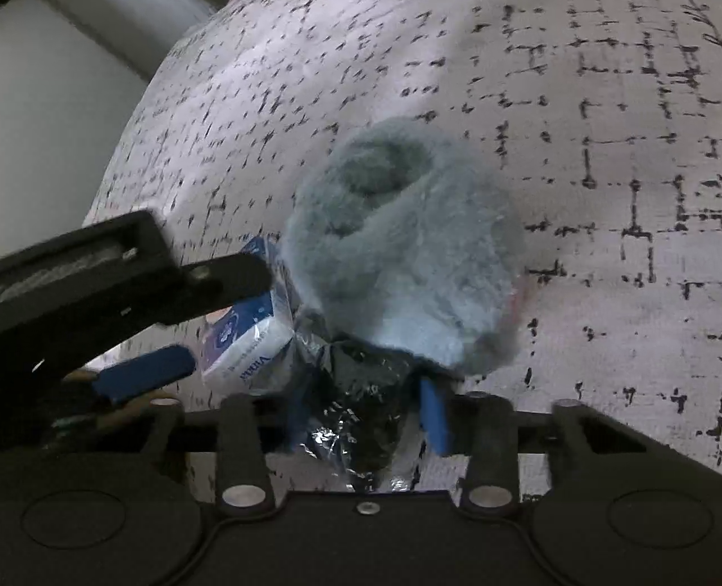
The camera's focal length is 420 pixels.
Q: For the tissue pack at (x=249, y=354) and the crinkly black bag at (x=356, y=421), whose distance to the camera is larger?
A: the tissue pack
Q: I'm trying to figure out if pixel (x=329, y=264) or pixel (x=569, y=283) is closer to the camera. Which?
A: pixel (x=329, y=264)
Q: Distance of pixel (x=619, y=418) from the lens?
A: 0.122 m
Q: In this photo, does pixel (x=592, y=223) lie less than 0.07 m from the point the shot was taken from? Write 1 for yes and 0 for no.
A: 0
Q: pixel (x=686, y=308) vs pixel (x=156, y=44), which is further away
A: pixel (x=156, y=44)
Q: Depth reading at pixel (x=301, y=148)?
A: 0.250 m
